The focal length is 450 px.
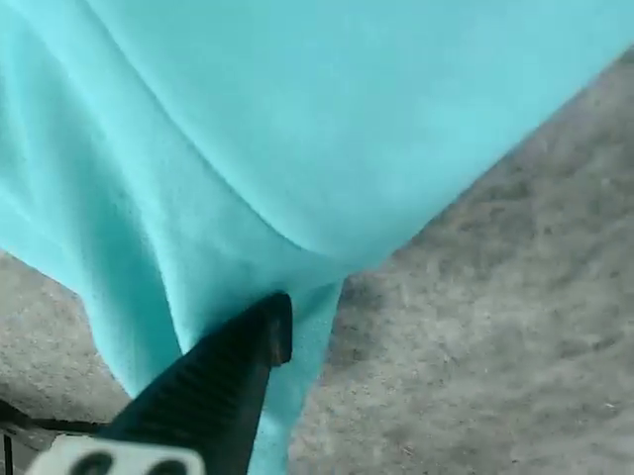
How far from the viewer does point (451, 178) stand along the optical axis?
0.352 ft

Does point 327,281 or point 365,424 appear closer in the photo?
point 327,281

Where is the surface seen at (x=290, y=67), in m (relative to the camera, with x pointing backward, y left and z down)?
(-0.098, 0.008, -0.037)

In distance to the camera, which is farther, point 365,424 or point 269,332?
point 365,424

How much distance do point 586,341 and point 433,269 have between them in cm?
5.8

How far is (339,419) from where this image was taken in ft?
0.654

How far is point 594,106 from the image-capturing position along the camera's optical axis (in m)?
0.098

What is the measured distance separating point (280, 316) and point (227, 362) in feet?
0.078

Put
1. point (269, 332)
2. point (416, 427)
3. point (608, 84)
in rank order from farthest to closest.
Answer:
point (416, 427), point (269, 332), point (608, 84)

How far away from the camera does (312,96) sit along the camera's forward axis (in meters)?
0.101

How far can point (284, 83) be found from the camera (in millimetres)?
100

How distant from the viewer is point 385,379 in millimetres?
176

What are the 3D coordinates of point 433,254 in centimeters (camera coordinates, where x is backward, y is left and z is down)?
(-13.1, -3.1, 0.5)

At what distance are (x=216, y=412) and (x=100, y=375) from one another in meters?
0.146

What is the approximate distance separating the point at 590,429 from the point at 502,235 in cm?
10.9

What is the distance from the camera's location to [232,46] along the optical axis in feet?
0.318

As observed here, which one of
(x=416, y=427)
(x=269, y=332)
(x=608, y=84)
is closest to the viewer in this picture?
(x=608, y=84)

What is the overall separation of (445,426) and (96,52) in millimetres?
183

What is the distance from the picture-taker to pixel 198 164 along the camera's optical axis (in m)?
0.112

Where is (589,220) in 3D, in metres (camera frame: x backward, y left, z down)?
(-0.117, -0.068, -0.005)

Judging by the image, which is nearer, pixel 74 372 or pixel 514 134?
pixel 514 134

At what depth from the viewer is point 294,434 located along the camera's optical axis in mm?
214

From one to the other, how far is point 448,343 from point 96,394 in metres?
0.171
